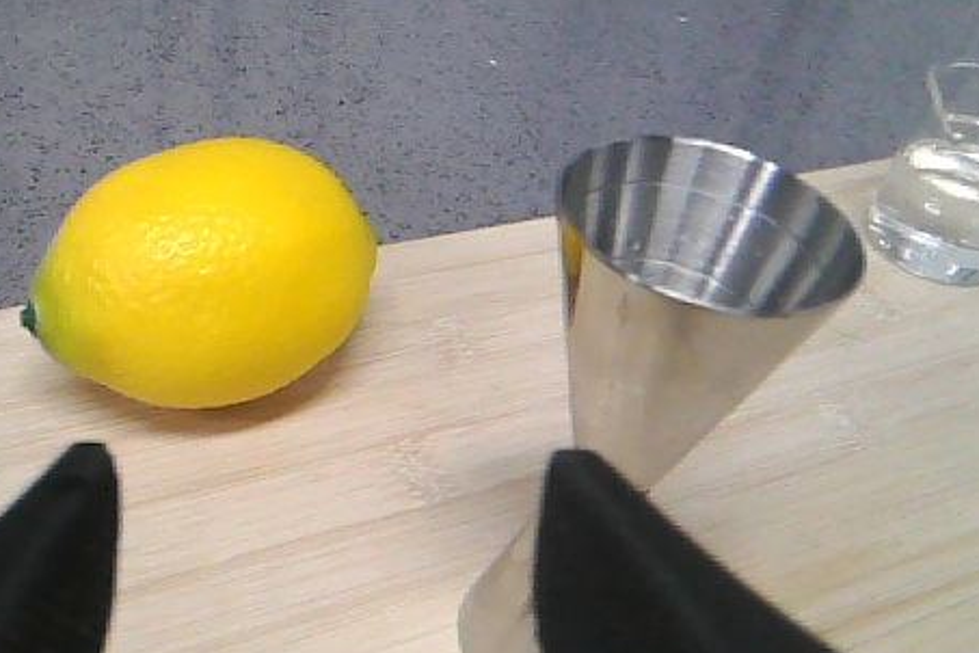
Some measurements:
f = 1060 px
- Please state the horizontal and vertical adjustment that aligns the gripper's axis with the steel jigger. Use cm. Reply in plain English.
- Adjust 6.5 centimetres right and 0.1 centimetres up.
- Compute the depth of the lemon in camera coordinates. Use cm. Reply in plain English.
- Maybe 24.3 centimetres.
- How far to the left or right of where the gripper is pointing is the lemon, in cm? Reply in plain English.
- Maybe 2.7 centimetres left.
